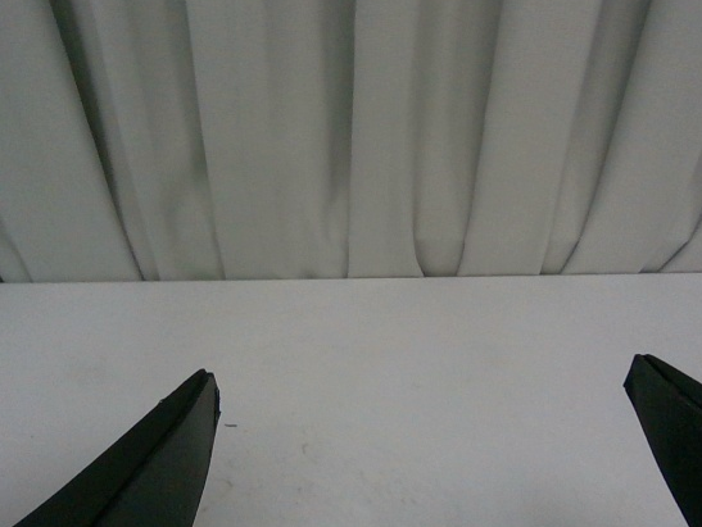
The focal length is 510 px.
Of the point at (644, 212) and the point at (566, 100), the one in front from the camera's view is the point at (566, 100).
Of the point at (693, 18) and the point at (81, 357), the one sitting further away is the point at (81, 357).
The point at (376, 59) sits 41.9 cm from the camera.
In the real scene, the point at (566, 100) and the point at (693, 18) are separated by 11.0 cm, point to point.
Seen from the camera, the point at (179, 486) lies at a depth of 8.9 cm.
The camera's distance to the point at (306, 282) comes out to 59.1 cm.
